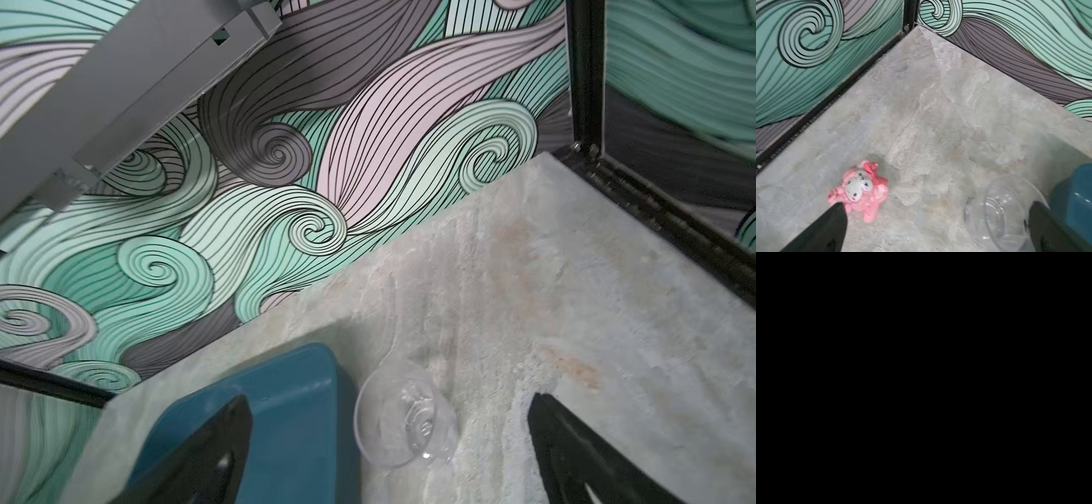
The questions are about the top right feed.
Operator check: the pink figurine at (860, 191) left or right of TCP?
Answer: left
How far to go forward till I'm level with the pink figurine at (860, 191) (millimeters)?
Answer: around 102 mm
